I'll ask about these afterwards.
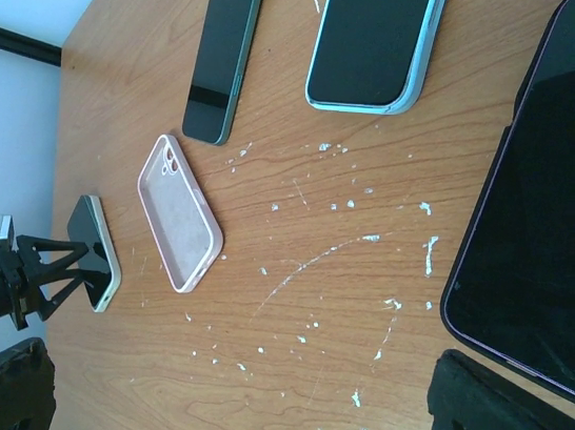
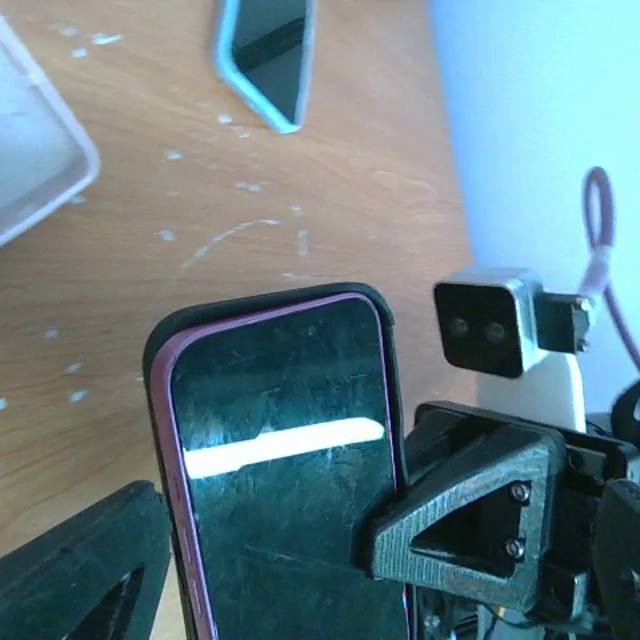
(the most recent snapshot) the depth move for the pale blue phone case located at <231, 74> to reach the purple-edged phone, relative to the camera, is closer
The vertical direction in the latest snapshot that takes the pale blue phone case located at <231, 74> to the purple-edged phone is down.
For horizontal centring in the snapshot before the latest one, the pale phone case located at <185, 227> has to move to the right.
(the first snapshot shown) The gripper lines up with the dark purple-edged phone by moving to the right.
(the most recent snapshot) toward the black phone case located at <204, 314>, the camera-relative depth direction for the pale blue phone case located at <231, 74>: closer
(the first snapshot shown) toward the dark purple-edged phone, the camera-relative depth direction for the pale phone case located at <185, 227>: closer
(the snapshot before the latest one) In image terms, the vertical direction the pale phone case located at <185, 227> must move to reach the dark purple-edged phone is down.
